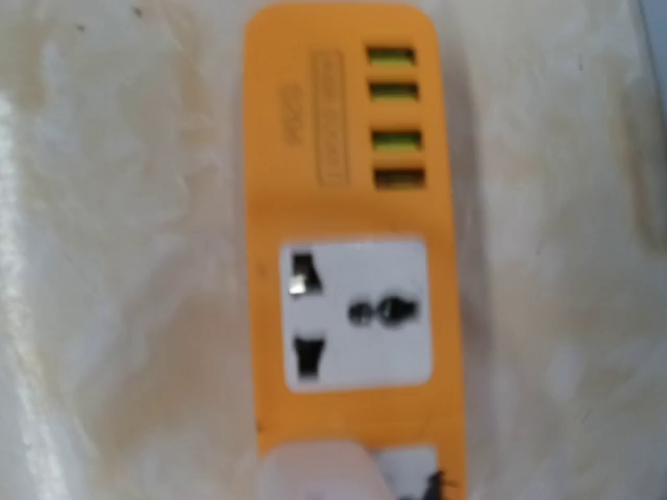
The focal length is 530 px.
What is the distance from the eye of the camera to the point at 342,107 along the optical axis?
0.124 m

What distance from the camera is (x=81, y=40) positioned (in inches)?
5.84

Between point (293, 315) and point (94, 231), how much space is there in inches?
2.65

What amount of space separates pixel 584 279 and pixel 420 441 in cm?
7.9

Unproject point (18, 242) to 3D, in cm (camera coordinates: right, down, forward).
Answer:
(-9.0, -0.2, 14.2)

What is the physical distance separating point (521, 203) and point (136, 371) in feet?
0.408

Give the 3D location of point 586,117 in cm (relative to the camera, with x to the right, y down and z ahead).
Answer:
(8.5, -4.4, 16.2)

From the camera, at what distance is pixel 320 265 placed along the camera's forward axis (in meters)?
0.119

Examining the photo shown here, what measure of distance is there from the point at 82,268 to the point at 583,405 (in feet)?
0.516

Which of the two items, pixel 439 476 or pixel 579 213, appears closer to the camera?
pixel 439 476

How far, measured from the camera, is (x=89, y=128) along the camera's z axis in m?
0.146

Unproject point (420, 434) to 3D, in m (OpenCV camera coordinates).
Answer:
(0.021, 0.043, 0.118)

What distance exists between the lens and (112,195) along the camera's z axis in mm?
146

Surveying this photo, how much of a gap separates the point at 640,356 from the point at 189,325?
0.469 feet

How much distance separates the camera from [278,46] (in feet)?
0.404

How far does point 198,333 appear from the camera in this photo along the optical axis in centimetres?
14.5

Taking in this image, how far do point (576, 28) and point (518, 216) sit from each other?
0.071m

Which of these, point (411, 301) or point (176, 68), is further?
point (176, 68)

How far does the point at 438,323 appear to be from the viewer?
0.396ft

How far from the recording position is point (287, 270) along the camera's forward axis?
0.391 ft

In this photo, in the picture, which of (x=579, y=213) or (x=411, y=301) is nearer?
(x=411, y=301)
